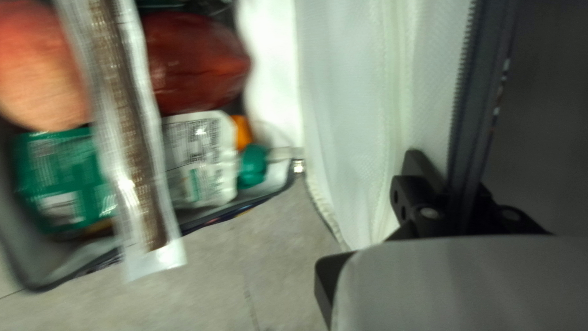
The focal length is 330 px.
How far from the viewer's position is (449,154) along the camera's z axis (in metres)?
0.10

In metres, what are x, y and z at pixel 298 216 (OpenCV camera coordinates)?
(0.006, 0.063, 0.402)

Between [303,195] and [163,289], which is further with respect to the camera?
[303,195]

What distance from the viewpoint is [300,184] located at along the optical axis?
1.267 feet

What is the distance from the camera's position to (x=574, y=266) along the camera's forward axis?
0.07m

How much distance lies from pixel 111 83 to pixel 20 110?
1.84 inches

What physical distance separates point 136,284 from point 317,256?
0.22 m

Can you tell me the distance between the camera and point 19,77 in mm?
171

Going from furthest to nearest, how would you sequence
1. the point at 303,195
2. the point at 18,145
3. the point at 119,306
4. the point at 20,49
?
the point at 303,195 → the point at 119,306 → the point at 18,145 → the point at 20,49

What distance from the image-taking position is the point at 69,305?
0.30 m

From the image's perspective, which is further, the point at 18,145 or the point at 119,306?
the point at 119,306

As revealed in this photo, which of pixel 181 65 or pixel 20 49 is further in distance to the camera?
pixel 181 65

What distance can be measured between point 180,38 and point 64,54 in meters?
0.06

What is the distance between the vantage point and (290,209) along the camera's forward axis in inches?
15.43

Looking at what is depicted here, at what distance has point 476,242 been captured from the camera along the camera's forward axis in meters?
0.08

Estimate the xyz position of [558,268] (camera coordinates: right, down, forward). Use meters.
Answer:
(0.059, 0.023, 0.073)

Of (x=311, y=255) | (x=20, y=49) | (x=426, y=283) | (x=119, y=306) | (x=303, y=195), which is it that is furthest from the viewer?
(x=311, y=255)

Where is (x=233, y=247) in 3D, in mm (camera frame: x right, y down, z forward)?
(-67, 93, 369)

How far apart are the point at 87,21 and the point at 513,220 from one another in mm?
221

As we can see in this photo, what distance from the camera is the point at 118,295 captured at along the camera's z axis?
319 mm

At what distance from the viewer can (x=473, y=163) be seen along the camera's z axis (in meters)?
0.10

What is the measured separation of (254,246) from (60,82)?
0.855 ft

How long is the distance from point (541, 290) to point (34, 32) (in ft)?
0.77
